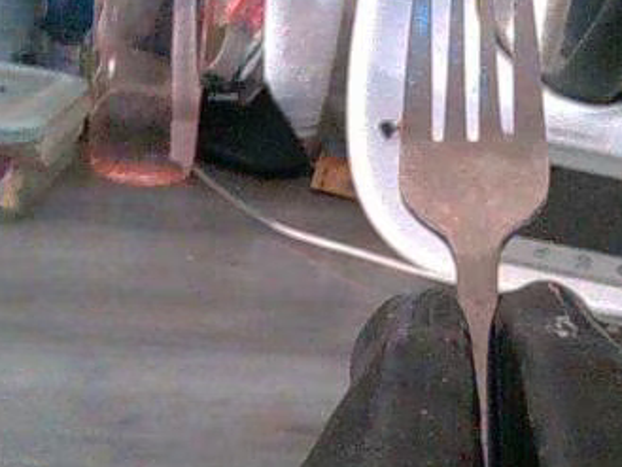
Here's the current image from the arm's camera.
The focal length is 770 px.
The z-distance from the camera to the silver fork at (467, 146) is 11.9 centimetres.
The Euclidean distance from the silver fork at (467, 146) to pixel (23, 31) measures 62.5 centimetres.
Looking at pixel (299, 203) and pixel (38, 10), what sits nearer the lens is pixel (299, 203).
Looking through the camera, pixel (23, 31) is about 66.8 centimetres away.
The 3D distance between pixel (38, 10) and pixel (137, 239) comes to 28.8 centimetres.
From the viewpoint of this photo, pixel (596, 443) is 6.1 centimetres away.
